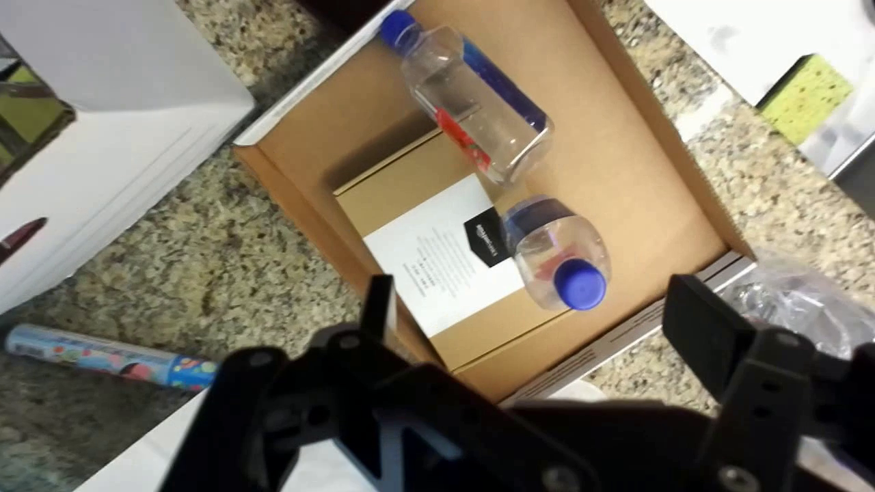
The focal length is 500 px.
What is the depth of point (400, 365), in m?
0.10
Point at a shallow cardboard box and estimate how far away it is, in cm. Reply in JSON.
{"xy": [618, 169], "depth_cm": 49.3}
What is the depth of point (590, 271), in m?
0.32
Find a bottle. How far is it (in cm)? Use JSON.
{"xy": [487, 117], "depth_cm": 38.3}
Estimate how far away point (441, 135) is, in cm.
46.1
